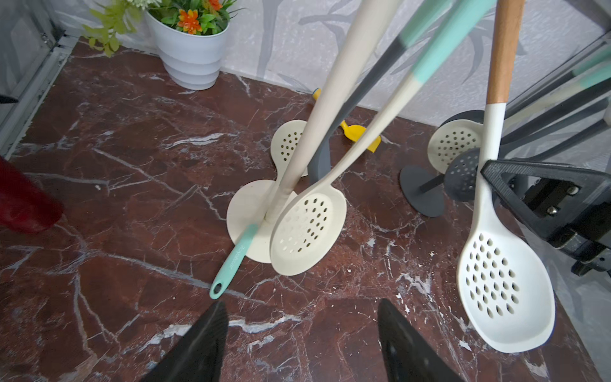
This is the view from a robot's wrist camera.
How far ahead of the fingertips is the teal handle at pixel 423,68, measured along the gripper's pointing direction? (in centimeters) It's 5.0 centimeters.
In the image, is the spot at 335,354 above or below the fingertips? In the image, the spot at 335,354 is below the fingertips.
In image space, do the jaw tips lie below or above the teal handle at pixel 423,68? In the picture, the jaw tips are below the teal handle at pixel 423,68.
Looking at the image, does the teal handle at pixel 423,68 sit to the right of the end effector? Yes
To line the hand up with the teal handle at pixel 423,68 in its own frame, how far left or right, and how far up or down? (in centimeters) The gripper should go 5.5 centimeters right and 9.0 centimeters up.
